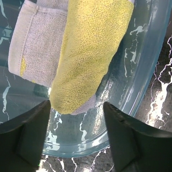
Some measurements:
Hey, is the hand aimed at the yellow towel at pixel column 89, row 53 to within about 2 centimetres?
No.
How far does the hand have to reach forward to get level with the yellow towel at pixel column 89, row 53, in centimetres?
3.5 centimetres.
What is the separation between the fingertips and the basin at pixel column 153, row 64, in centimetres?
14.3 centimetres.
